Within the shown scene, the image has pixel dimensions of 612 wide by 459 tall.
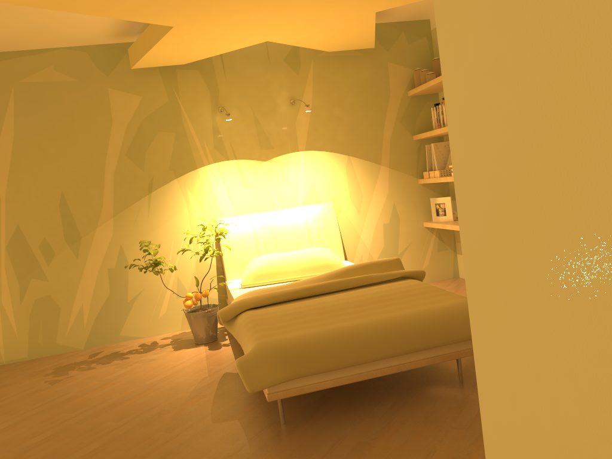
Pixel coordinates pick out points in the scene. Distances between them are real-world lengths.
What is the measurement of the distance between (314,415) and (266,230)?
2177 mm

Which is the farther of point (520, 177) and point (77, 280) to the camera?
point (77, 280)

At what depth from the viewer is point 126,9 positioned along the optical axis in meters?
2.89

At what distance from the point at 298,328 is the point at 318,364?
0.75ft

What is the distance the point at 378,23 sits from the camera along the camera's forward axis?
4.71m

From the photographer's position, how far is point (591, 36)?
1.68ft

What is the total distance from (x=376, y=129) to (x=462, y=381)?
2.70 meters

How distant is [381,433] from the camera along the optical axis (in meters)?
2.24

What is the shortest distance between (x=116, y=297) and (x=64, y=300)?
0.40m

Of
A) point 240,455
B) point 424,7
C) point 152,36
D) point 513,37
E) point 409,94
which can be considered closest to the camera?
point 513,37

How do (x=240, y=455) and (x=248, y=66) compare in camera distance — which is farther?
(x=248, y=66)

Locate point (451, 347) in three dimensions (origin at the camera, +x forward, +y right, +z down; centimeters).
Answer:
(249, 68, 55)

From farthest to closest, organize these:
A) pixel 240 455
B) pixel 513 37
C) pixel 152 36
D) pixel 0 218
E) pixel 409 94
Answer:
pixel 409 94 → pixel 0 218 → pixel 152 36 → pixel 240 455 → pixel 513 37

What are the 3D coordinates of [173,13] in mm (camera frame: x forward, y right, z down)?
(3042, -763, -1240)

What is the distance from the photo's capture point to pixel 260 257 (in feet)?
13.7

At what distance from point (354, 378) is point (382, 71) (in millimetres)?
3189

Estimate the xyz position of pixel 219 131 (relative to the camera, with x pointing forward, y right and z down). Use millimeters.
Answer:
(4457, -726, -822)

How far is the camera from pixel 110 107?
426cm

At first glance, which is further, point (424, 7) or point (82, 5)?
point (424, 7)

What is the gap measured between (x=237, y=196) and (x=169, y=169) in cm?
60

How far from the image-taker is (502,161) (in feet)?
2.24

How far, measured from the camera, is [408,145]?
15.9ft

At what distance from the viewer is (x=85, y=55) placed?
13.8ft
